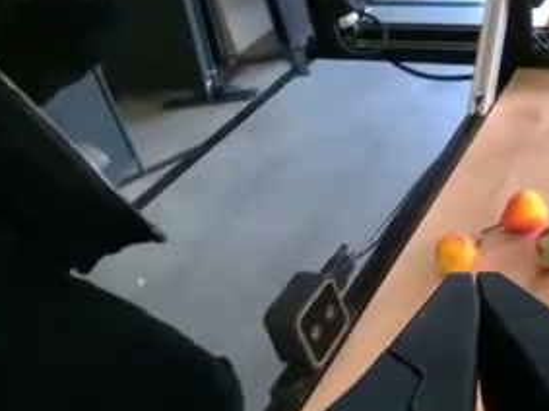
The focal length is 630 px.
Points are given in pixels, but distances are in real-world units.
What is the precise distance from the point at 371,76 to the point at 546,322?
8.961ft

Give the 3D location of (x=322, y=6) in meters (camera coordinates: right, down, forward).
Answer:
(0.062, -0.251, 0.791)

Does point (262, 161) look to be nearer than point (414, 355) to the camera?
No

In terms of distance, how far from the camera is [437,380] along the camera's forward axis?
6.5 centimetres

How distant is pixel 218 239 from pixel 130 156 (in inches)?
25.89

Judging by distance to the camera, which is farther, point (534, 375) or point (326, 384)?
point (326, 384)

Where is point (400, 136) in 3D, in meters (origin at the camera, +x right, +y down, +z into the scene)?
(0.457, -0.250, 2.234)

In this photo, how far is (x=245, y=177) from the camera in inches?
89.85

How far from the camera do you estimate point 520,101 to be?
0.615 metres

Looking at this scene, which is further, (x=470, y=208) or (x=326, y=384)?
(x=470, y=208)

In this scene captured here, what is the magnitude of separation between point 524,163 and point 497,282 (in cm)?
47.7

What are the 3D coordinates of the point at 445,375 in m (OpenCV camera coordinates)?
(0.018, 0.018, 0.066)

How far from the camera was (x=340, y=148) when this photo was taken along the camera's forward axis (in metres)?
2.276

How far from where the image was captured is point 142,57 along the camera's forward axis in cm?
299.8

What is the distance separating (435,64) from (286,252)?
116.2 cm

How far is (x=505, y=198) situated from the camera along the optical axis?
1.635 ft

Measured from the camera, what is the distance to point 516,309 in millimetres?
83

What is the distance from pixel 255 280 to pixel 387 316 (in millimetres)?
1381

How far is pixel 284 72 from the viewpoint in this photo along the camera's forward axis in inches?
117.60

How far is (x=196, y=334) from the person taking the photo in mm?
1695

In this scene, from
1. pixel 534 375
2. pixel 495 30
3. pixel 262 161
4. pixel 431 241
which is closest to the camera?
pixel 534 375

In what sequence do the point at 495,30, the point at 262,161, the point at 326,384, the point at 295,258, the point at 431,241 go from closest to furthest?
the point at 326,384 → the point at 431,241 → the point at 495,30 → the point at 295,258 → the point at 262,161
